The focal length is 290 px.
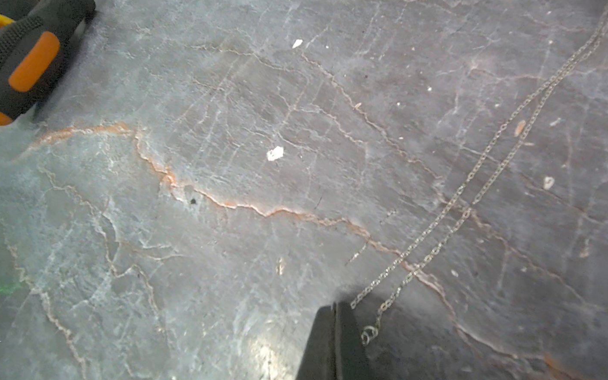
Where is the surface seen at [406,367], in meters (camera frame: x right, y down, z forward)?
(0.034, 0.054, 0.096)

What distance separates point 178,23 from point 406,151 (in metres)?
0.163

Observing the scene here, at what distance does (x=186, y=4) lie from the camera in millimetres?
189

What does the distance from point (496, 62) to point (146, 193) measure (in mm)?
172

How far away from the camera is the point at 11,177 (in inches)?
7.27

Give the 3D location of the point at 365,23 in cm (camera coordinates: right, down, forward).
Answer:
(3.2, -8.0, 14.1)

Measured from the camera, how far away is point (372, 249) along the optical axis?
110mm

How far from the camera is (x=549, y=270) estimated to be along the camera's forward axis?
0.090m

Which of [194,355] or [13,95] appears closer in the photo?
[194,355]

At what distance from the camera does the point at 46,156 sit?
181mm

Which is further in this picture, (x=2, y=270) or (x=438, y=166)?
(x=2, y=270)

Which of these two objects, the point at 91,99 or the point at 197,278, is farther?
the point at 91,99

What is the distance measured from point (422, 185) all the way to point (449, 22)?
0.257ft

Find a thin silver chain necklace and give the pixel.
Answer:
(489, 181)

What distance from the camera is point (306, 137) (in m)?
0.133

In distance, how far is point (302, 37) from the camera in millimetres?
151

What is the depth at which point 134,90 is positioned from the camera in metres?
0.178

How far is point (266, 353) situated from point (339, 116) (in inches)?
3.66
